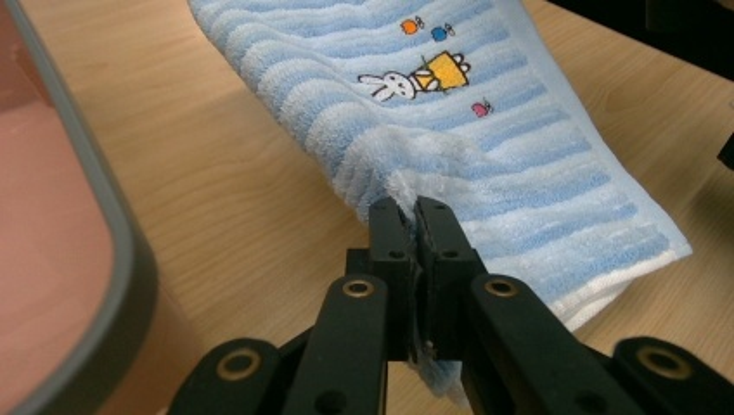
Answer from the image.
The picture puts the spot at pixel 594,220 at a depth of one hundred sixty-four millimetres.
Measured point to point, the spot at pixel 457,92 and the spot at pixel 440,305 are one hundred thirty-nine millimetres apart.
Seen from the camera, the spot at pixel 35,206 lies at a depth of two hundred one millimetres.
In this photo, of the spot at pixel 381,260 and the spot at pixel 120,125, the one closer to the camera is the spot at pixel 381,260.
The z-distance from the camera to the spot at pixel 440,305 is eighty millimetres.
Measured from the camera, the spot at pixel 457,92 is one hundred ninety millimetres away.
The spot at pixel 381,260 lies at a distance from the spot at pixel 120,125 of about two hundred forty-six millimetres.
